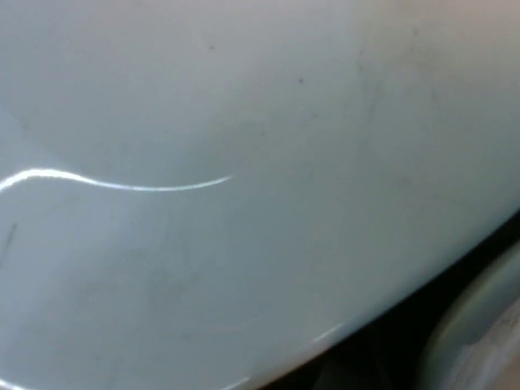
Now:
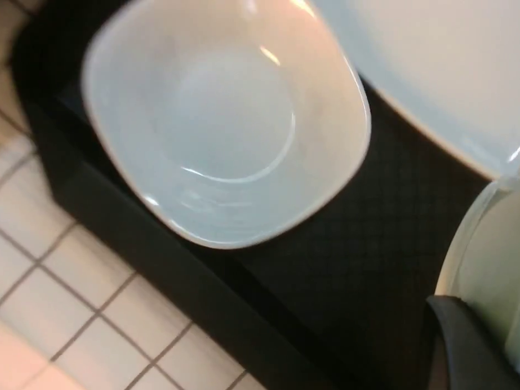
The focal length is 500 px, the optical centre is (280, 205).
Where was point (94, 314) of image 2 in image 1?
out of view
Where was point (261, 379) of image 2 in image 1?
out of view
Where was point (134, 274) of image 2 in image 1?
out of view
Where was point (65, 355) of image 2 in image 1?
out of view
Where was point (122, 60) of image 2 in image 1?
out of view
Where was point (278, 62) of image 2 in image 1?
out of view
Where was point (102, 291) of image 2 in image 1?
out of view
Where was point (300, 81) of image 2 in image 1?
out of view
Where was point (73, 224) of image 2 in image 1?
out of view
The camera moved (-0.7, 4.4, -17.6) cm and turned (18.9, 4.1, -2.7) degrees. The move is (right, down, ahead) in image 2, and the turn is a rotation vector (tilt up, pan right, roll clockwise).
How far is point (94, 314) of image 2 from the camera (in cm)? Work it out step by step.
In image 1: out of view, so can't triangulate
Depth ≈ 26.5 cm
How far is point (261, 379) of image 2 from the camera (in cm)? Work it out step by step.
In image 1: out of view, so can't triangulate
Depth ≈ 25.5 cm
